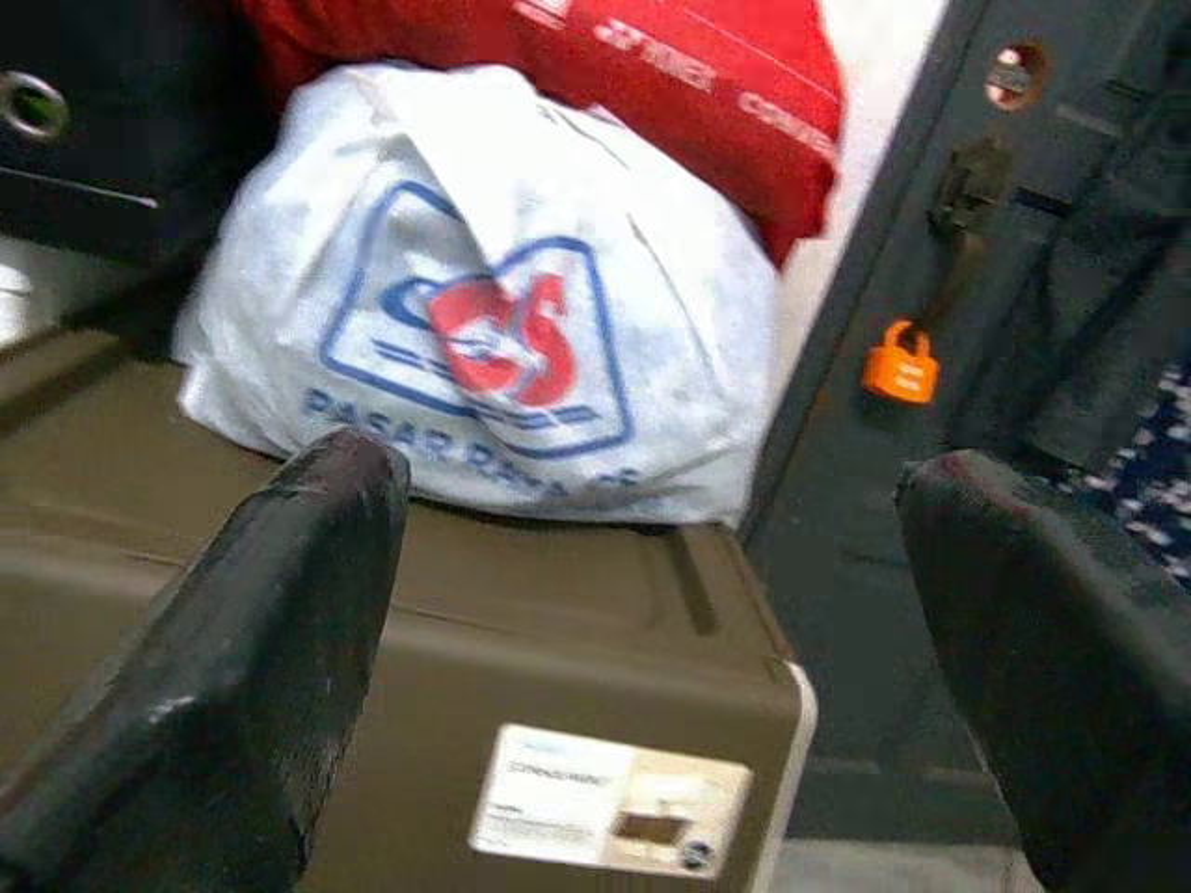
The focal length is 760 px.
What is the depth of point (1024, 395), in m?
0.761
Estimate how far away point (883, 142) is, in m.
0.689
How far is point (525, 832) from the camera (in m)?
0.289
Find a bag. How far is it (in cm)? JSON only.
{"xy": [460, 268], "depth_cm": 34.8}
